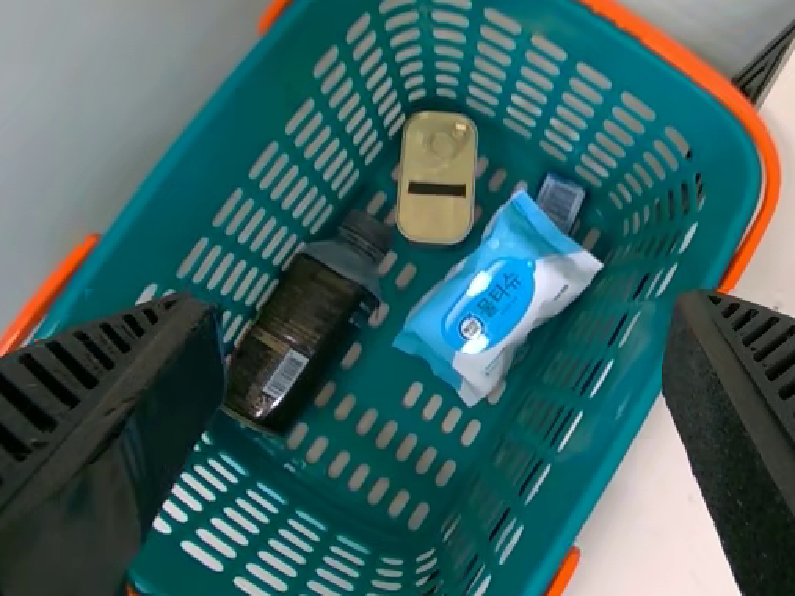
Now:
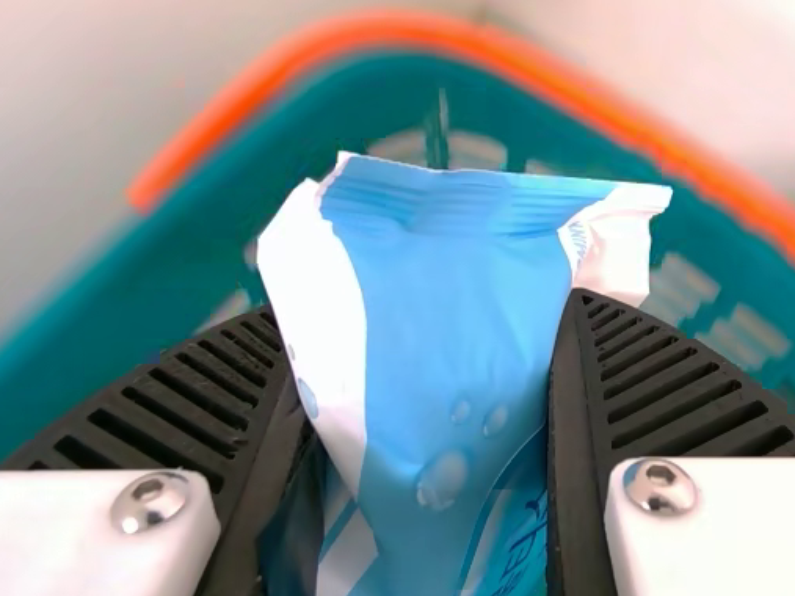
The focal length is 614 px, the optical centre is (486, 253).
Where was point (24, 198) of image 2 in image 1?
[161, 43]
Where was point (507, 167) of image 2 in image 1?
[470, 13]
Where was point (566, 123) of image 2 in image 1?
out of view
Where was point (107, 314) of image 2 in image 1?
[248, 96]
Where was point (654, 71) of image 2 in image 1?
out of view
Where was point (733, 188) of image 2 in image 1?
[610, 9]
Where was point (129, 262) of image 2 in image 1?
[260, 63]
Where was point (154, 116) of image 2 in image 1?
out of view
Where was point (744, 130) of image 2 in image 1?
out of view
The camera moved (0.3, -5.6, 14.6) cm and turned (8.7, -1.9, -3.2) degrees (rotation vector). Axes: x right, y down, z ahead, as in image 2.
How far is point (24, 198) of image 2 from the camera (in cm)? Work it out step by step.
In image 1: (161, 43)
Lens distortion: small
With the camera's turn undone = (161, 43) rotated by (-8.7, 1.9, 3.2) degrees = (208, 129)
Parallax in x = 208 - 24 = 184 px
Pixels from centre = 208 - 486 = -278 px
Depth = (focal length * move right - pixels from centre * move ahead) / parallax = (614 * 0.3 - (-278) * 14.6) / 184 = (184.2 - (-4058.8)) / 184 = 4243 / 184 = 23.1 cm
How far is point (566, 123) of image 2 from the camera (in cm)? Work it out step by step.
In image 1: out of view, so can't triangulate
Estimated depth: about 21.1 cm
